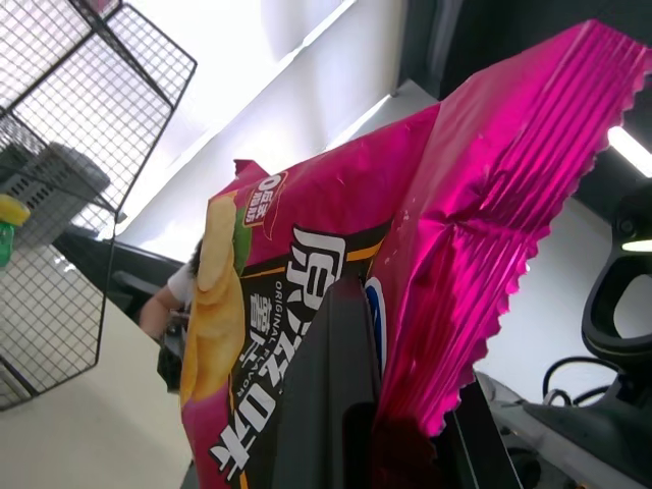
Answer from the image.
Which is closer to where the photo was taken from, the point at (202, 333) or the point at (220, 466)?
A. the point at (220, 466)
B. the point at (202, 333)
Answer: A
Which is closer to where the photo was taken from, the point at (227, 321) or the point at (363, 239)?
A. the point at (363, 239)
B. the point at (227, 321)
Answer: A
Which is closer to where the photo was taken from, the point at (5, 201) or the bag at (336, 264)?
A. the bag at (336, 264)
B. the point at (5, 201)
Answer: A
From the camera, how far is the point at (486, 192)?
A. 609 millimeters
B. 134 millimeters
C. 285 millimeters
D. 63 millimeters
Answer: D
